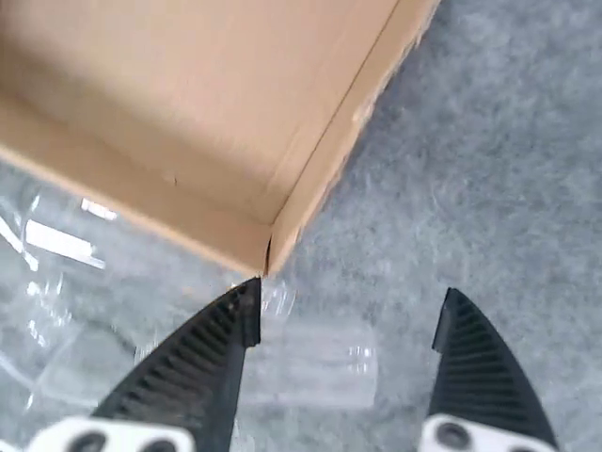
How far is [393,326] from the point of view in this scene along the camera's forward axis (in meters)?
0.224

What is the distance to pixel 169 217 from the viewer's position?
0.527 feet

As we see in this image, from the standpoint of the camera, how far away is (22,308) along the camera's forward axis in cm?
21.4

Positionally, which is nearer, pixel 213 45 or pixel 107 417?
pixel 107 417

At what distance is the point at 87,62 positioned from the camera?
0.183 m

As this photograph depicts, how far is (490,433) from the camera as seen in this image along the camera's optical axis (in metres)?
0.076

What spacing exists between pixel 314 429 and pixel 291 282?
0.301ft

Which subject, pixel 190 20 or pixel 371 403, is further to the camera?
pixel 371 403

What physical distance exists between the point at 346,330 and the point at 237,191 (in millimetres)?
92

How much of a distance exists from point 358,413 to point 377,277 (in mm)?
83

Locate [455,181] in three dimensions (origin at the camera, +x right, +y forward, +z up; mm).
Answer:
(70, 203, 22)

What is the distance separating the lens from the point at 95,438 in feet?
0.240

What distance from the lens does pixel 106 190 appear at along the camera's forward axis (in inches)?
6.13

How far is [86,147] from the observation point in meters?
0.181

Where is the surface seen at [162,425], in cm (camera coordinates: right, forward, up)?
(-2.8, 8.0, -3.7)

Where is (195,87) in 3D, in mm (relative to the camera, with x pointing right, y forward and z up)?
(-51, 187, 62)

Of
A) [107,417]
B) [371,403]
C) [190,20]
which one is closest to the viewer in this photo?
[107,417]

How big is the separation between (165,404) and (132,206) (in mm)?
89

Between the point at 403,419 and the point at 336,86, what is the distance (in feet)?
0.604

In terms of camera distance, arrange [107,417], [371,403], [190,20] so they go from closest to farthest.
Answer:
[107,417], [190,20], [371,403]

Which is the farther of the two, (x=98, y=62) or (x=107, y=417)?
(x=98, y=62)

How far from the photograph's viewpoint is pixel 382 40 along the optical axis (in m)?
0.176
